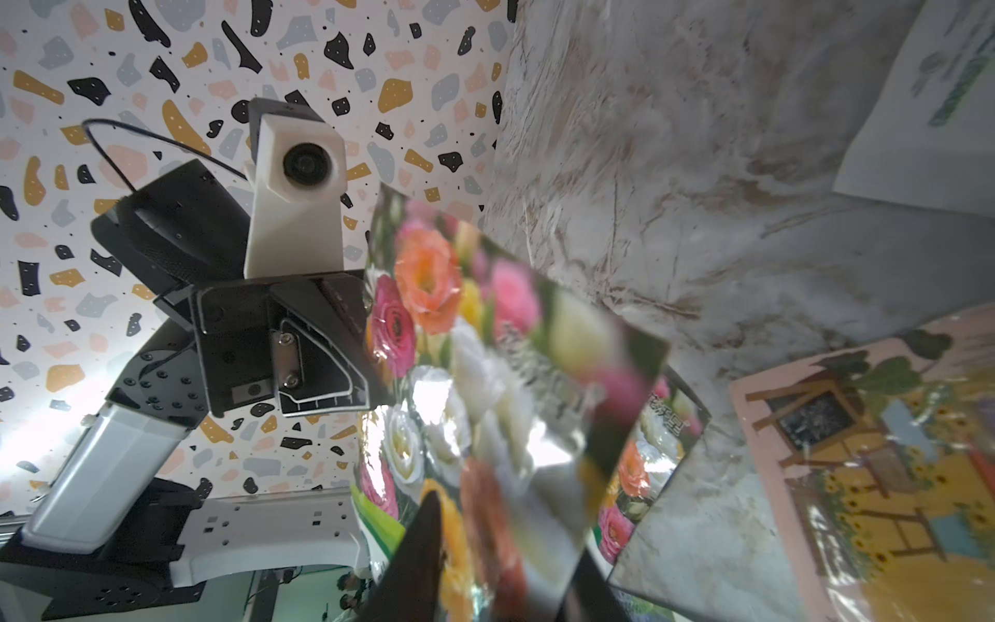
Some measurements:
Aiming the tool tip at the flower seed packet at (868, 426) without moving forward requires 5.1 inches to the right and 0.0 inches up.
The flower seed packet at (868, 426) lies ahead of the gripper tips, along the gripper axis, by 1.1 inches.
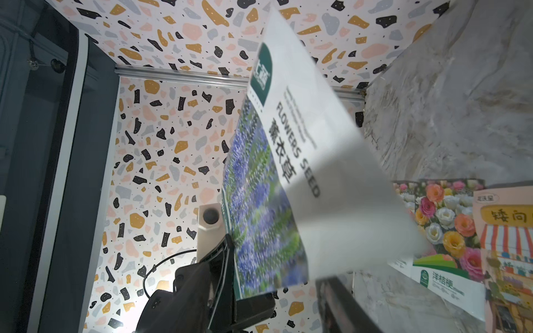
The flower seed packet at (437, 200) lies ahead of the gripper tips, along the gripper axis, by 8.1 inches.
